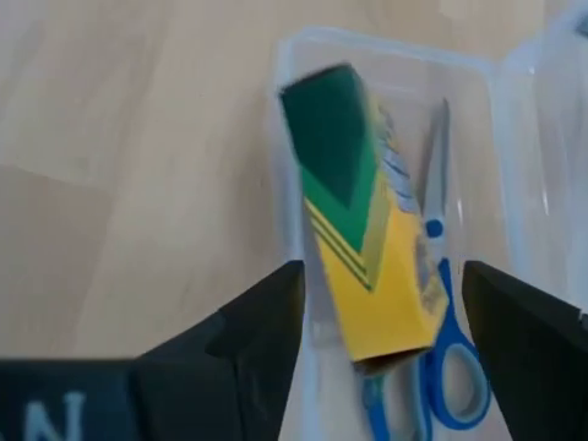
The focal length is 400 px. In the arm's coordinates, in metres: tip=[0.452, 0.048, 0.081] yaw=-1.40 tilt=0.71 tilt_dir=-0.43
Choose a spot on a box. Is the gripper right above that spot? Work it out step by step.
Box: at (355, 245)
Where the gripper would land: (331, 290)
Error right in the picture ≈ 0.007 m
Error up in the picture ≈ 0.015 m
Picture right, in the arm's axes = (cos(yaw), sin(yaw)) = (cos(-1.40), sin(-1.40)) = (0.170, -0.985)
Picture up, in the arm's axes = (-sin(yaw), cos(yaw)) = (0.985, 0.170)
Move = error right × picture right + error up × picture up = 0.007 × (0.170, -0.985) + 0.015 × (0.985, 0.170) = (0.016, -0.004) m
New position = tip + move = (0.452, 0.048) + (0.016, -0.004) = (0.468, 0.044) m
Length of the move = √(0.016² + (-0.004)²) = 0.016 m
Lined up (within 0.02 m)? 0.016 < 0.02, so yes
